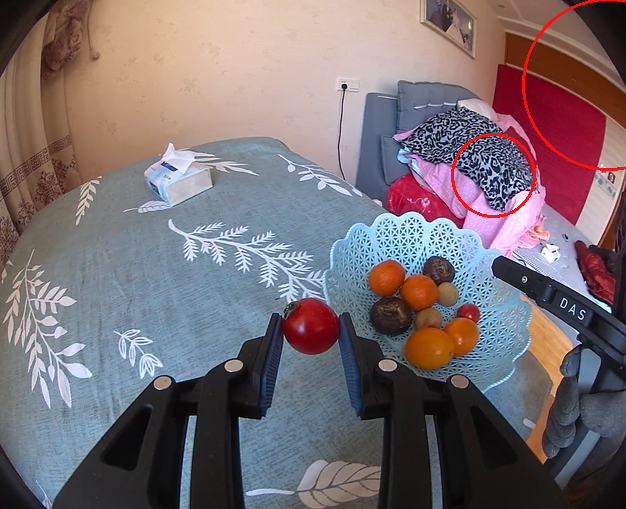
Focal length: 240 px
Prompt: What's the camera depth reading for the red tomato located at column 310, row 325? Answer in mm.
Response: 107 millimetres

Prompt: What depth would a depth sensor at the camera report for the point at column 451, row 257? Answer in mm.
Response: 261 millimetres

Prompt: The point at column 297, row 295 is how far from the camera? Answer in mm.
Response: 248 millimetres

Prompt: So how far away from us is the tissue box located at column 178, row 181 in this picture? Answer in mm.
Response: 342 millimetres

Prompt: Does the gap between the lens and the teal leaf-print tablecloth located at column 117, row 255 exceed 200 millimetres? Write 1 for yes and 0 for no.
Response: 1

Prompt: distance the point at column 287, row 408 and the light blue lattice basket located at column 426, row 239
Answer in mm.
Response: 240 millimetres

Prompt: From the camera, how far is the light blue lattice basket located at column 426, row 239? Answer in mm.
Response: 273 millimetres

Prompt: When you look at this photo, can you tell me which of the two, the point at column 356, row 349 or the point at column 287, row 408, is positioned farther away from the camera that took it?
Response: the point at column 287, row 408

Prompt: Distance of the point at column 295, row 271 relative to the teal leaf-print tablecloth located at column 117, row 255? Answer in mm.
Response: 262 millimetres

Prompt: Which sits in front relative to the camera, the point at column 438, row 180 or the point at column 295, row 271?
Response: the point at column 295, row 271

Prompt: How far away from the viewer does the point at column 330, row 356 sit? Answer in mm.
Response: 199 millimetres

